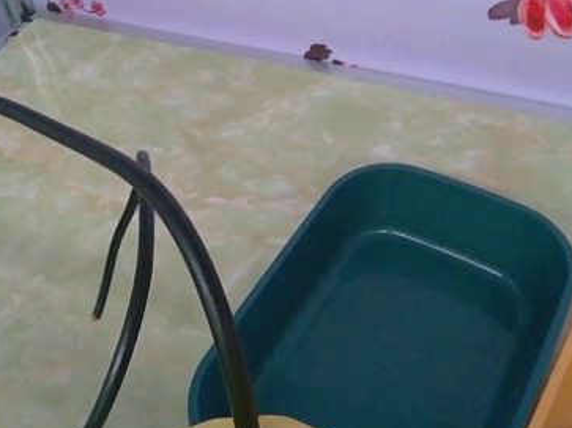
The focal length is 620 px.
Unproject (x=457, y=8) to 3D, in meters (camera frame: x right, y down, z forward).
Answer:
(0.152, -0.183, 0.556)

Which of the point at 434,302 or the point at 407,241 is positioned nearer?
the point at 434,302

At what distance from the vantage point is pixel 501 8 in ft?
1.773

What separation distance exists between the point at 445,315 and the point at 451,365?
0.037m

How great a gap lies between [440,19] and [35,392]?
0.462 meters

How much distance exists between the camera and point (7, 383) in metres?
0.417

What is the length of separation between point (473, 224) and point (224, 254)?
185 mm

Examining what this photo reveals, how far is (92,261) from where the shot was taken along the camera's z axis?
480 mm

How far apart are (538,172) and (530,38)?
0.410 feet

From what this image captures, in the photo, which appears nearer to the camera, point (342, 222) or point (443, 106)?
point (342, 222)

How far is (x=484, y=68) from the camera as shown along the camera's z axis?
58.8 centimetres

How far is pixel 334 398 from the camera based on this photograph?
0.396 meters

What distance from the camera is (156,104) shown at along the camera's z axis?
0.599m

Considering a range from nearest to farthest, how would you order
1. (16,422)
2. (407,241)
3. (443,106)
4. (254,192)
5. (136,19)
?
1. (16,422)
2. (407,241)
3. (254,192)
4. (443,106)
5. (136,19)

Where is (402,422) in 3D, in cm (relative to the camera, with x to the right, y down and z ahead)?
(7.2, 12.9, 38.5)

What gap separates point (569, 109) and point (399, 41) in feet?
0.544

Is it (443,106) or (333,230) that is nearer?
(333,230)

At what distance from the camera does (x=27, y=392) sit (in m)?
0.412

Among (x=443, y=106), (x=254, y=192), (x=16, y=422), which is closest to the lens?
(x=16, y=422)

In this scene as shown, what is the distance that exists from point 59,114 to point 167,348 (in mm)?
297

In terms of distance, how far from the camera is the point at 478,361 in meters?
0.408

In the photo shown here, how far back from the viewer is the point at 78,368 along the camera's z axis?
1.384 feet

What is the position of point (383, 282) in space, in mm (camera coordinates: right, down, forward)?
(70, 49, 450)
